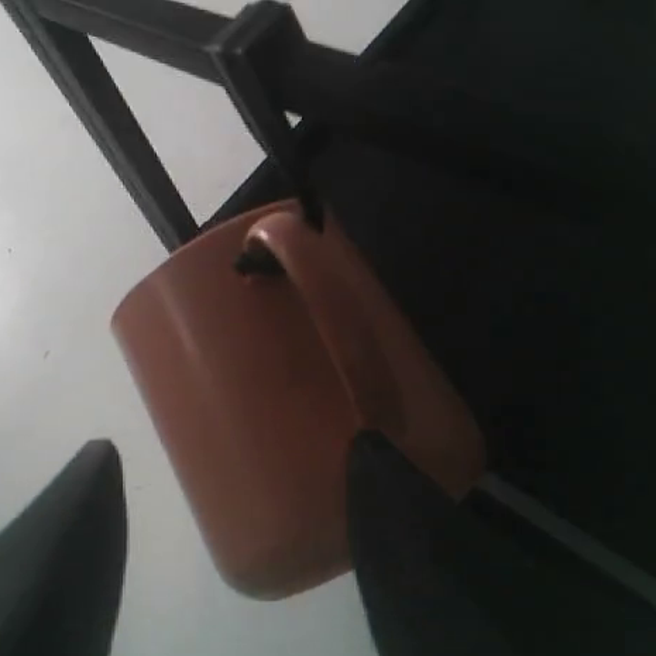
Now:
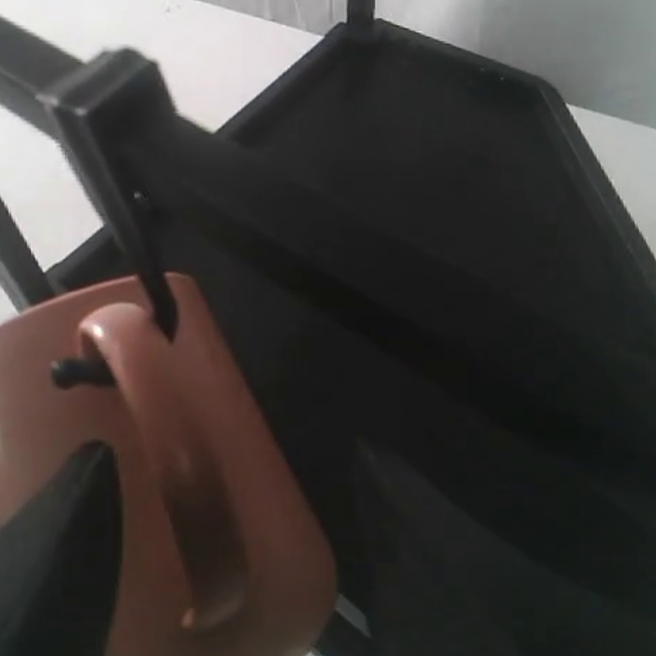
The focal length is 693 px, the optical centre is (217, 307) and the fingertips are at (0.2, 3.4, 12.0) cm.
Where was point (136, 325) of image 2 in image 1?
[292, 224]
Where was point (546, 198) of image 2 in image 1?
out of view
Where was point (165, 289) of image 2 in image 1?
[314, 194]
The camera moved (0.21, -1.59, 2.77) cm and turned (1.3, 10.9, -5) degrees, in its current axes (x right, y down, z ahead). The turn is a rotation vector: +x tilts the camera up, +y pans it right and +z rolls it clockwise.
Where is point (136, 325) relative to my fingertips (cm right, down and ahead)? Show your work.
Same point in image 1: (292, 224)
Lens distortion: small
Corrected for the turn = (292, 224) rotated by (-1.3, -10.9, 5) degrees = (166, 241)
Parallax in y = 241 - 325 = -84 px
Pixels from centre = 241 - 307 = -66 px
Depth = (focal length × move down - pixels from centre × move ahead) / parallax = (693 × (-1.59) - (-66) × 2.77) / (-84) = (-1101.87 - (-182.82)) / (-84) = -919.05 / (-84) = 10.9 cm
Right of the camera = (x - centre x) × depth / focal length = (136 - 217) × 10.9 / 693 = -1.3 cm
Down from the camera = (y - centre y) × depth / focal length = (325 - 307) × 10.9 / 693 = 0.3 cm
From the fingertips = (right, down, depth) - fingertips = (-1.3, 0.3, 10.9) - (0.2, 3.4, 12.0) = (-1.5, -3.1, -1.1) cm
Between the fingers? no
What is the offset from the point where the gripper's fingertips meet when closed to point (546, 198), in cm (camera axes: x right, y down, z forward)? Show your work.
Same point in image 1: out of view, so can't triangulate
Depth ≈ 28.1 cm
Right of the camera = (x - centre x) × depth / focal length = (546 - 217) × 28.1 / 693 = 13.3 cm
Down from the camera = (y - centre y) × depth / focal length = (198 - 307) × 28.1 / 693 = -4.4 cm
From the fingertips = (right, down, depth) - fingertips = (13.3, -4.4, 28.1) - (0.2, 3.4, 12.0) = (13.1, -7.8, 16.1) cm
Between the fingers? no
